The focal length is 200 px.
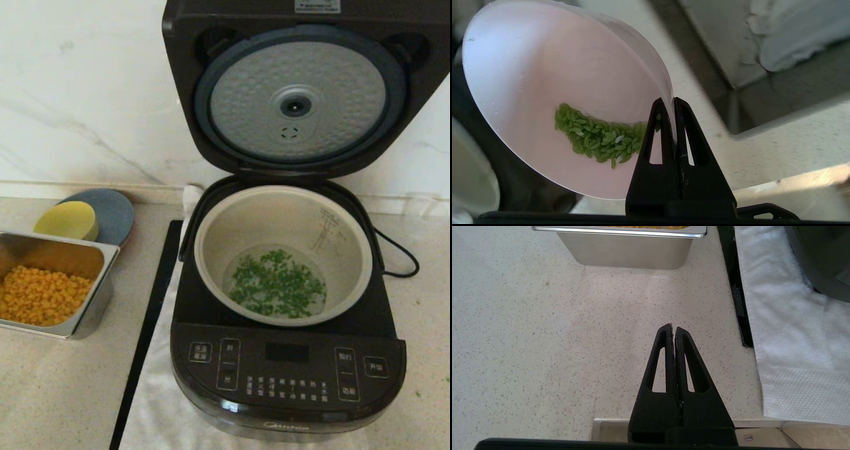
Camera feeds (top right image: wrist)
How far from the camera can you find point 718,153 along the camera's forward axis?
0.346 m

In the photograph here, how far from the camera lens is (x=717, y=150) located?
1.136ft
